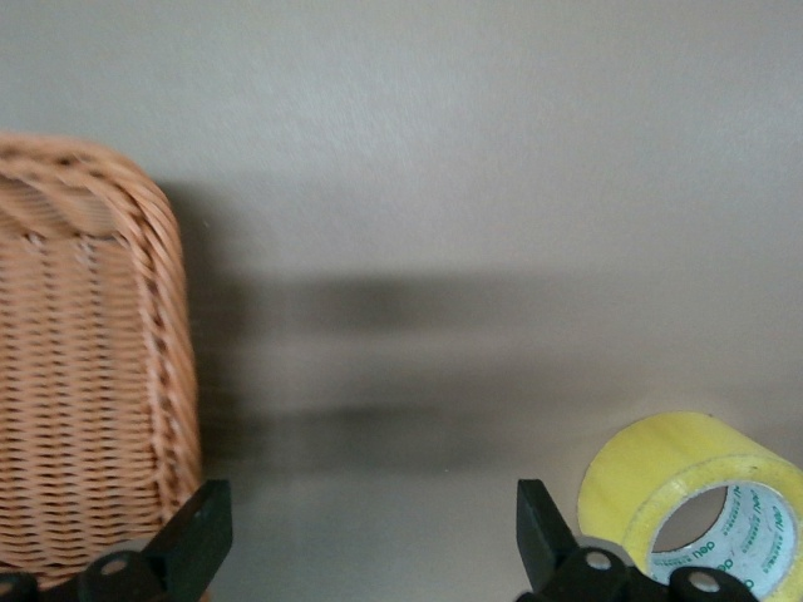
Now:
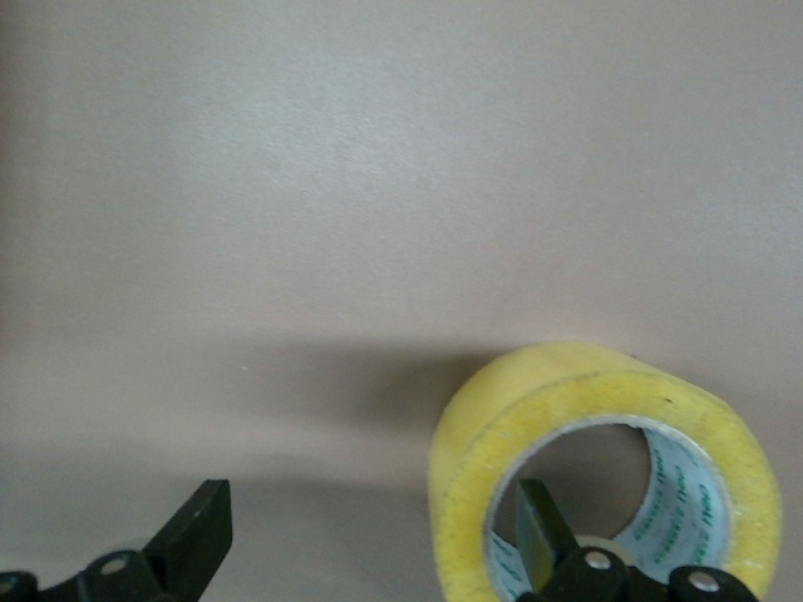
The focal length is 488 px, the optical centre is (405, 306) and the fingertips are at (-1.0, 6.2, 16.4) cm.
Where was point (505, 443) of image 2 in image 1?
[656, 510]
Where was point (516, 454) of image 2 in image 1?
[662, 515]
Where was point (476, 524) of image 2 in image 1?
[641, 560]
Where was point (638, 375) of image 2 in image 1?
[734, 457]
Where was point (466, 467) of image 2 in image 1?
[633, 528]
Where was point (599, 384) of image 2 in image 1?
[711, 466]
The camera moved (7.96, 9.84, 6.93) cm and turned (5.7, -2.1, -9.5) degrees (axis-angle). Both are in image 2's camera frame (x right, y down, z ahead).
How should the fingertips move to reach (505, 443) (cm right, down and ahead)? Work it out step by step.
Match in image 1: (656, 510)
Lens distortion: small
Without the rotation = (656, 510) rotated by (-5.7, 2.1, 9.5) degrees = (649, 618)
Parallax in y = 618 - 443 = 175 px
Pixels from centre = 618 - 306 = 312 px
Depth = (focal length · move down - pixels from centre · move ahead) / parallax = (488 · 9.84 - 312 · 6.93) / 175 = (4801.92 - 2162.16) / 175 = 2639.76 / 175 = 15.1 cm
Right of the camera = (x - centre x) · depth / focal length = (505 - 405) · 15.1 / 488 = 3.1 cm
Down from the camera = (y - centre y) · depth / focal length = (443 - 306) · 15.1 / 488 = 4.2 cm
Offset = (right, down, depth) - fingertips = (3.1, 4.2, 15.1) - (-1.0, 6.2, 16.4) = (4.1, -2.0, -1.3) cm
If I closed now, would that point be between the fingertips? no
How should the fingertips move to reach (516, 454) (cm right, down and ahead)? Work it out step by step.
Match in image 1: (662, 515)
Lens distortion: small
Without the rotation = (662, 515) rotated by (-5.7, 2.1, 9.5) degrees = (655, 625)
Parallax in y = 625 - 454 = 171 px
Pixels from centre = 625 - 306 = 319 px
Depth = (focal length · move down - pixels from centre · move ahead) / parallax = (488 · 9.84 - 319 · 6.93) / 171 = (4801.92 - 2210.67) / 171 = 2591.25 / 171 = 15.2 cm
Right of the camera = (x - centre x) · depth / focal length = (516 - 405) · 15.2 / 488 = 3.5 cm
Down from the camera = (y - centre y) · depth / focal length = (454 - 306) · 15.2 / 488 = 4.6 cm
Offset = (right, down, depth) - fingertips = (3.5, 4.6, 15.2) - (-1.0, 6.2, 16.4) = (4.5, -1.6, -1.2) cm
If I closed now, would that point be between the fingertips? maybe
